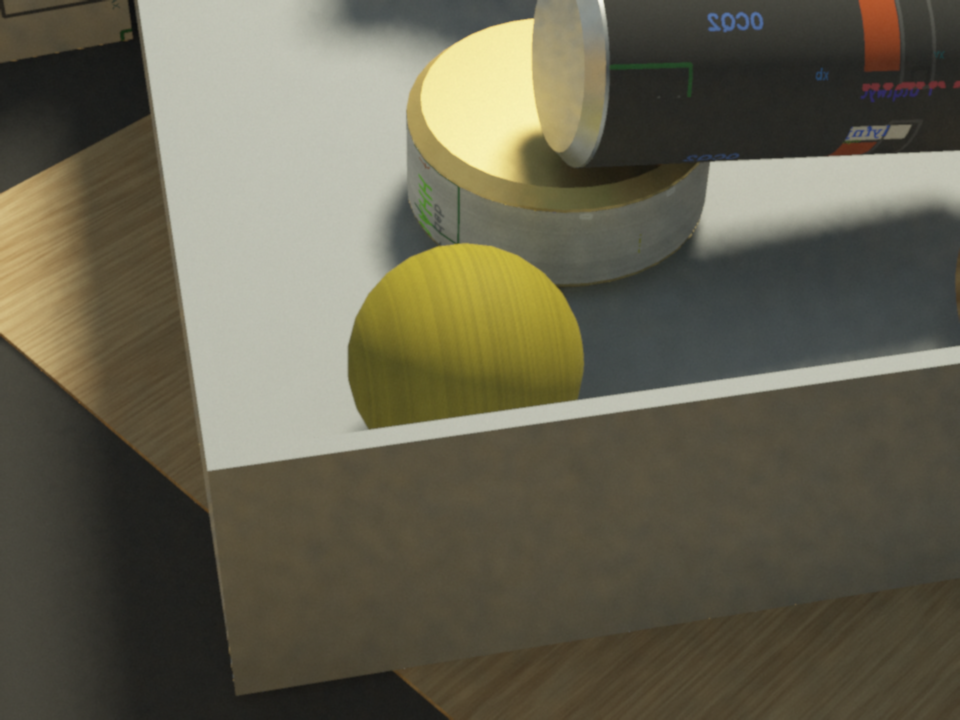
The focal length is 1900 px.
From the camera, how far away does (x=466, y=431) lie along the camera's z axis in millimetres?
382

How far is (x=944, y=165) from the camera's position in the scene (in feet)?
1.84

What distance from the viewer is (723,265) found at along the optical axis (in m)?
0.53

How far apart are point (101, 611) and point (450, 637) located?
83 millimetres

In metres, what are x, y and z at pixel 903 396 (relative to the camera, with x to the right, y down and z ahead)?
(0.089, 0.008, 0.402)

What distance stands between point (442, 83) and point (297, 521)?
0.18 metres

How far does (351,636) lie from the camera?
1.378ft

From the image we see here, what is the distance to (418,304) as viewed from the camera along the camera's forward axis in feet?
1.43

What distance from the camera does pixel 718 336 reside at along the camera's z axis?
1.664 feet

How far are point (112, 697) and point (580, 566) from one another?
0.11 metres

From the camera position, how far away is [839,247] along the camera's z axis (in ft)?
1.75

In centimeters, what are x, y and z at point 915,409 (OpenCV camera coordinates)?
(9.3, 1.1, 40.6)

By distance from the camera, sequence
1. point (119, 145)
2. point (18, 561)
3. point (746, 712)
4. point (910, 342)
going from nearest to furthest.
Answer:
point (746, 712) → point (18, 561) → point (910, 342) → point (119, 145)

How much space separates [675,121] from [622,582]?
0.386 feet

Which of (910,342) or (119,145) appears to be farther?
(119,145)

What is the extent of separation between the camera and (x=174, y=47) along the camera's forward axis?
0.60 metres

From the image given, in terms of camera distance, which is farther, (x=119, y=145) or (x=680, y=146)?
(x=119, y=145)

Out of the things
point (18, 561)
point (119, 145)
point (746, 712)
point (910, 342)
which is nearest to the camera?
point (746, 712)

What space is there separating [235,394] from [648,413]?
13.9 cm

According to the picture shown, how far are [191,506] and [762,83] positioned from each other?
0.17 meters

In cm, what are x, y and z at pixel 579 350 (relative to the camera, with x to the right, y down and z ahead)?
(2.4, -0.2, 45.1)

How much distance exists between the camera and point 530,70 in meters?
0.53
